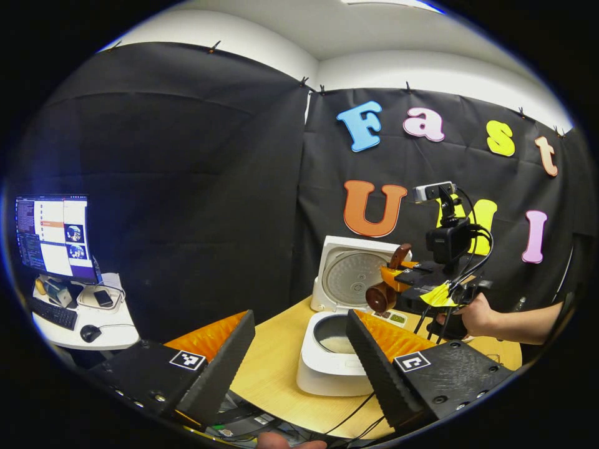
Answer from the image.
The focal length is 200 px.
How far back from the lens is the cooker? Answer "missing" if you can't see it.
0.235 m

what depth is the spot at pixel (379, 255) at
0.419 m

Is the spot at pixel (229, 197) at less than 0.4 m from the camera?
no

